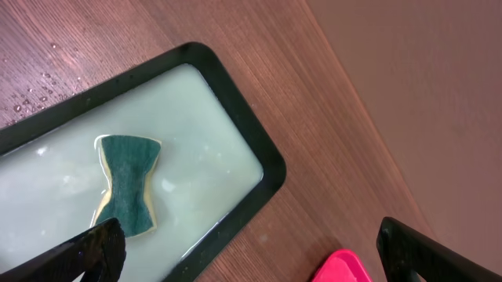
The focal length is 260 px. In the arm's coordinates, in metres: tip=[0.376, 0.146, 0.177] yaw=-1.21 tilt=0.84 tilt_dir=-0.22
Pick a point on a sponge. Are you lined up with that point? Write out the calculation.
Sponge: at (128, 152)
Spot straight below the gripper: (153, 209)
Gap right in the image ≈ -0.029 m
Gap up in the image ≈ 0.050 m
Image right, in the arm's axes = (cos(yaw), sin(yaw)) = (cos(-1.21), sin(-1.21)) = (0.353, -0.936)
Image up, in the arm's axes = (-sin(yaw), cos(yaw)) = (0.936, 0.353)
Move = gap right * image right + gap up * image up = -0.029 * (0.353, -0.936) + 0.050 * (0.936, 0.353) = (0.037, 0.045) m
New position = tip + move = (0.376, 0.146) + (0.037, 0.045) = (0.413, 0.191) m
Length of the move = sqrt(0.037^2 + 0.045^2) = 0.058 m
Lined up (within 0.02 m)? 0.058 >= 0.02, so no
